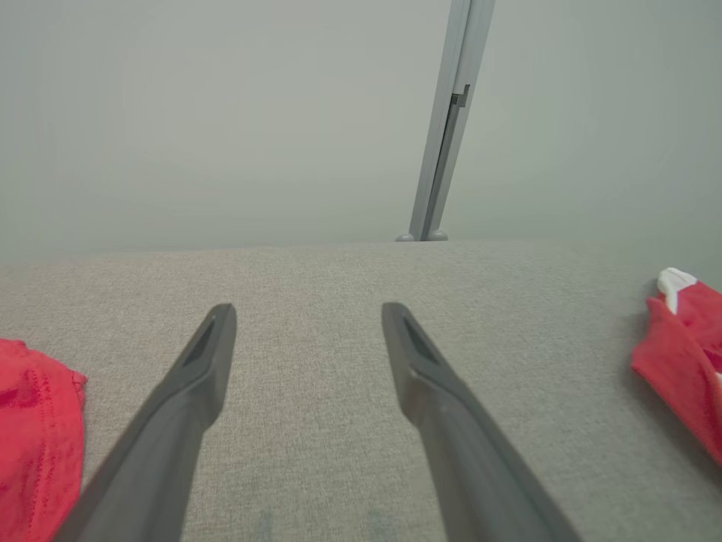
Q: I want the one farther from the camera, pixel [133, 71] or pixel [423, 49].
A: Pixel [423, 49]
Q: I want the one farther from the camera, pixel [526, 420] or pixel [180, 108].
A: Pixel [180, 108]
Q: I want the one farther from the camera, pixel [10, 188] or pixel [64, 420].
A: Pixel [10, 188]
Q: At what distance from the camera does pixel [520, 59] appear?
A: ~63.9 centimetres
